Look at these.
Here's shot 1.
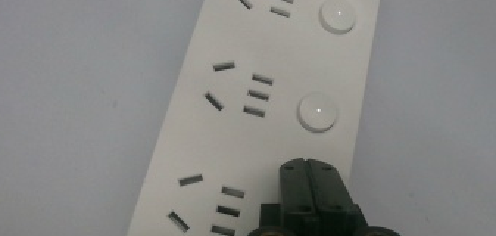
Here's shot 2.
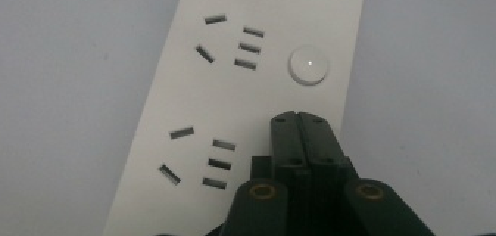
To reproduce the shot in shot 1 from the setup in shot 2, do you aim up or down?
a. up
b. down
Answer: a
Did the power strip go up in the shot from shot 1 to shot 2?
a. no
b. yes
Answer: b
